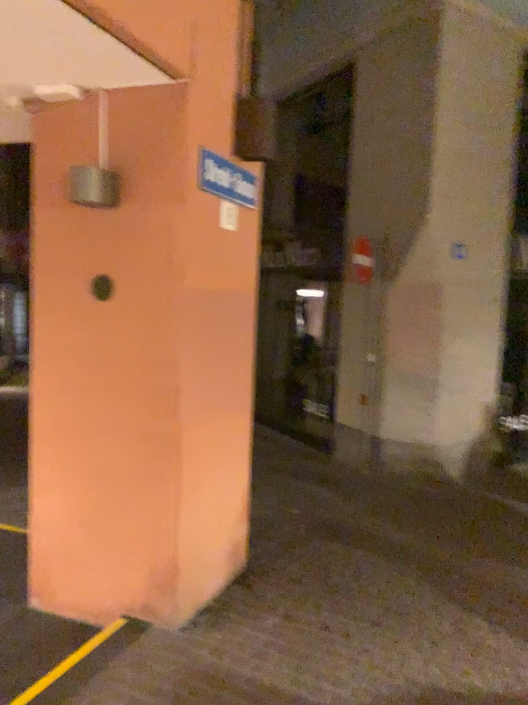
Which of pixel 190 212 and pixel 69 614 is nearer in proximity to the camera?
pixel 190 212

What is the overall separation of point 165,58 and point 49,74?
2.13 feet

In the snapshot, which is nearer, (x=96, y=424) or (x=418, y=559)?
(x=96, y=424)

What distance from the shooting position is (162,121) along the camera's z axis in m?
2.92

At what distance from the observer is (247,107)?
3217mm

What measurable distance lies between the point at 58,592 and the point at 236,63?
10.0ft

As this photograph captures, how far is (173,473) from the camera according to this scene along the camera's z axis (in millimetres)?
3008

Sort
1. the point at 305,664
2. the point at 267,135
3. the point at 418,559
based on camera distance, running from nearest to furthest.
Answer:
the point at 305,664, the point at 267,135, the point at 418,559

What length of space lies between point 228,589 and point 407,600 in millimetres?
1109

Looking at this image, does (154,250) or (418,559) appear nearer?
(154,250)

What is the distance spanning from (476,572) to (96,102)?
3.88 metres

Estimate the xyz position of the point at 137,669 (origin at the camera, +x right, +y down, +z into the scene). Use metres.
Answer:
(-0.57, 1.47, 2.67)

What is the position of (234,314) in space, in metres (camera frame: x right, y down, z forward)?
(-0.17, -0.18, 3.36)

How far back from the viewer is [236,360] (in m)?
3.49

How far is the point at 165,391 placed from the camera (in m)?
2.99

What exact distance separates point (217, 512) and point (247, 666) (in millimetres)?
840

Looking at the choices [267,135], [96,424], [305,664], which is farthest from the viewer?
[267,135]

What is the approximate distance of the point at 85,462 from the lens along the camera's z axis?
10.6 ft

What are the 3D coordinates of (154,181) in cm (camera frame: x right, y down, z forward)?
(-55, -81, 295)

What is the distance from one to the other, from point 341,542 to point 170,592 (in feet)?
5.84

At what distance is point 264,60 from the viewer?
3.43 m

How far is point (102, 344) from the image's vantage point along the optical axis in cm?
313

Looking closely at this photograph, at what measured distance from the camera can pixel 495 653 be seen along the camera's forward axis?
125 inches
